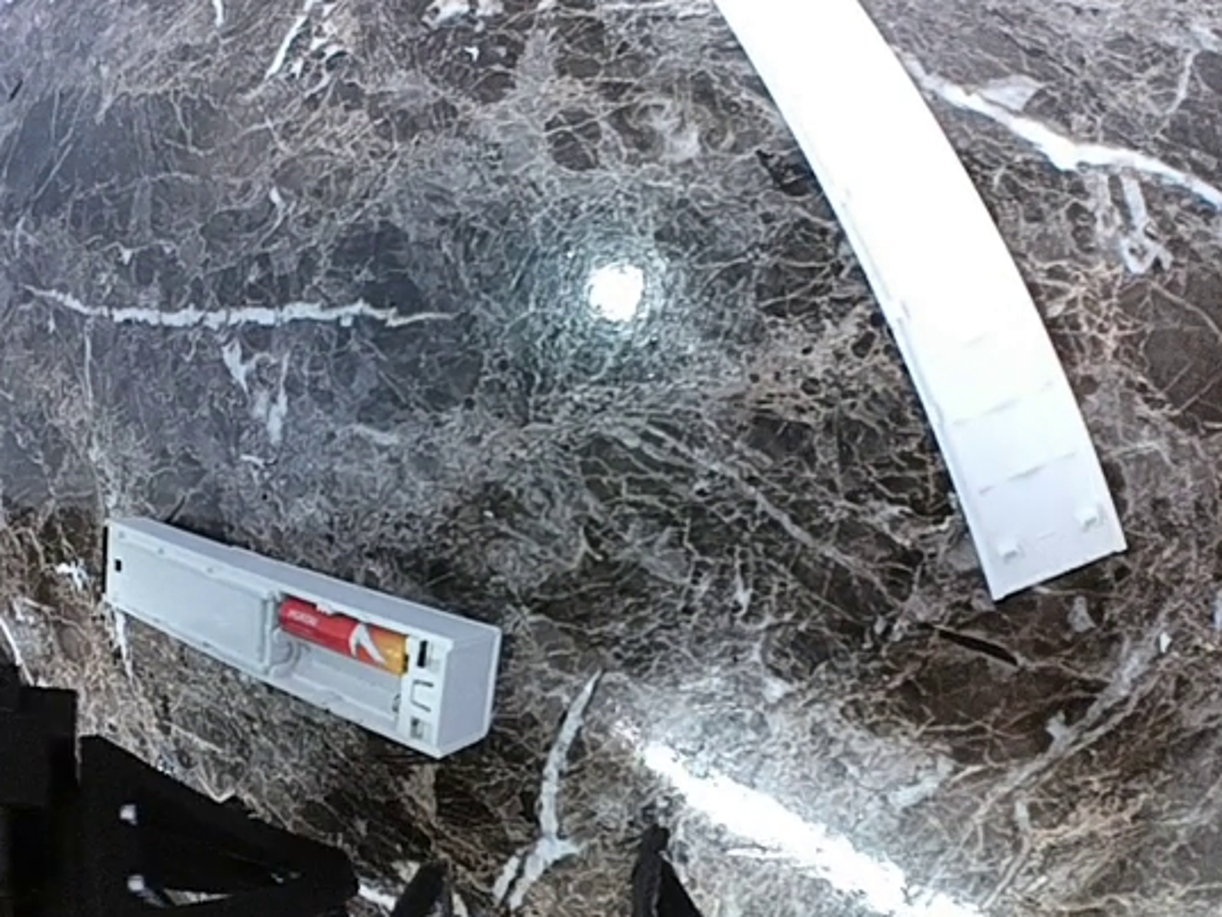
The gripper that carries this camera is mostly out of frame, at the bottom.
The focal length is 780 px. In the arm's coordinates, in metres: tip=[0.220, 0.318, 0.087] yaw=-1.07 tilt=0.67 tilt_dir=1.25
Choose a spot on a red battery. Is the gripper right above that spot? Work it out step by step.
Red battery: at (340, 633)
Where the gripper would land: (713, 743)
Error right in the image ≈ -0.087 m
Error up in the image ≈ 0.022 m
Image right, in the arm's axes = (cos(yaw), sin(yaw)) = (cos(-1.07), sin(-1.07)) = (0.480, -0.877)
Image up, in the arm's axes = (-sin(yaw), cos(yaw)) = (0.877, 0.480)
Move = error right * image right + error up * image up = -0.087 * (0.480, -0.877) + 0.022 * (0.877, 0.480) = (-0.022, 0.087) m
New position = tip + move = (0.220, 0.318) + (-0.022, 0.087) = (0.198, 0.405) m
Length of the move = sqrt((-0.022)^2 + 0.087^2) = 0.090 m
Lined up (within 0.02 m)? 0.090 >= 0.02, so no
